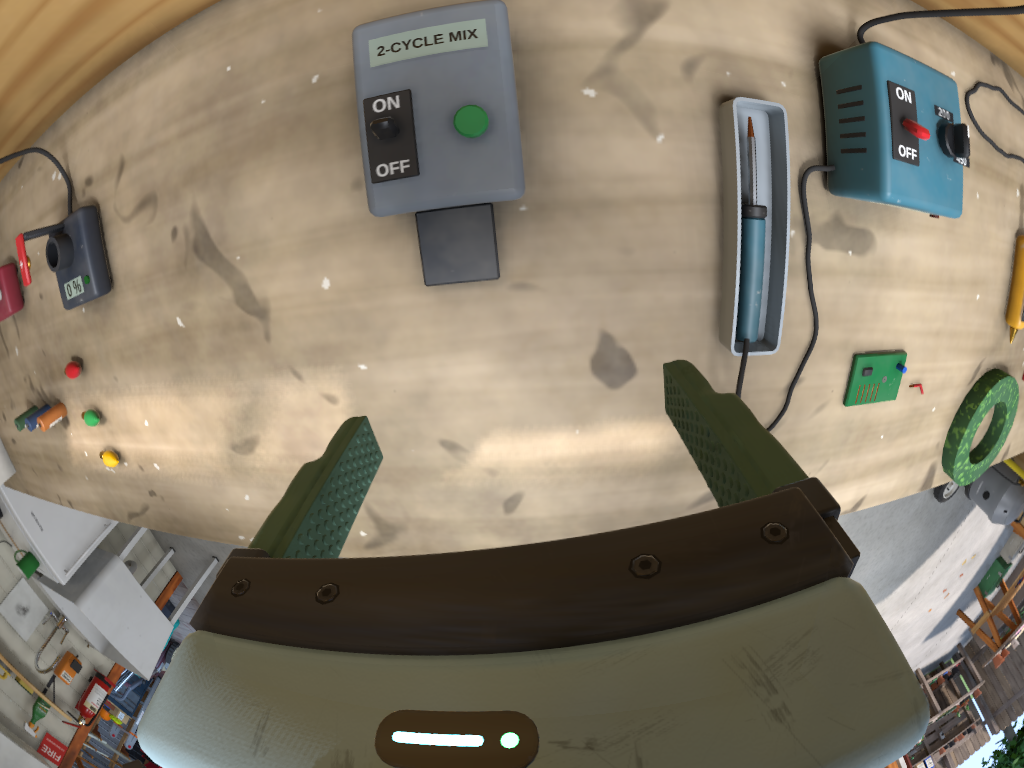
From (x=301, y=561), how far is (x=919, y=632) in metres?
5.388

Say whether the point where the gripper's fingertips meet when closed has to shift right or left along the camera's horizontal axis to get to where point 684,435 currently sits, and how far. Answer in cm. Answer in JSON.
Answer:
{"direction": "right", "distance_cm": 5.3}

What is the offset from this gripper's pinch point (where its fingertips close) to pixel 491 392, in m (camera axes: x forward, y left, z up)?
(0.222, 0.019, 0.003)

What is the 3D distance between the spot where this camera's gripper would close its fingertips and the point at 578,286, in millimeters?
207

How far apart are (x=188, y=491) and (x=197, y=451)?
92 mm

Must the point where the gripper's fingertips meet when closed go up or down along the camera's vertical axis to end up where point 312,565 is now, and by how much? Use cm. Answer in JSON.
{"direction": "down", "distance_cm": 2.2}

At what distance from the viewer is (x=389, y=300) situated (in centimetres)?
34.2

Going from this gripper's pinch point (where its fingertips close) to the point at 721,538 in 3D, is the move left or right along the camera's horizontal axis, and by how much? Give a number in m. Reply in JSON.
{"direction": "right", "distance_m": 0.030}

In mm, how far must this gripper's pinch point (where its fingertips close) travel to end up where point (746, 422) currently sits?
80

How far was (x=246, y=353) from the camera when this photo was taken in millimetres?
367

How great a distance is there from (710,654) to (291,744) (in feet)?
0.172

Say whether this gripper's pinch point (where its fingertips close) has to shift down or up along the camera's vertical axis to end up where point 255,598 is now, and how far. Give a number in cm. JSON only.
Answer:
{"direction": "down", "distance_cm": 2.7}

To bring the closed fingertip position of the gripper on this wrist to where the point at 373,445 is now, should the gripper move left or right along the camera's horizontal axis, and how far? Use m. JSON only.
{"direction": "left", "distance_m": 0.053}

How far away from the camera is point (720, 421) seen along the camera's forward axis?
4.04 inches

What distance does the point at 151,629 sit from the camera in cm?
123.6

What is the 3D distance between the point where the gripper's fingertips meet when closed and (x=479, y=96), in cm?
21.2

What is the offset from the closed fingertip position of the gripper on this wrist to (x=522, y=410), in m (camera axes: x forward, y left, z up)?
(0.229, -0.008, -0.013)

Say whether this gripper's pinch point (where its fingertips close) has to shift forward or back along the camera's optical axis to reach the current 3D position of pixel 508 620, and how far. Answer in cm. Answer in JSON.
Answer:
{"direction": "back", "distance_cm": 10.1}

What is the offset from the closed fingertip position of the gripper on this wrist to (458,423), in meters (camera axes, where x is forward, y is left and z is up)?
(0.237, 0.050, -0.026)

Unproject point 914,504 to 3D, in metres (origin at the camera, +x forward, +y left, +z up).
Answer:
(1.563, -2.268, -0.679)
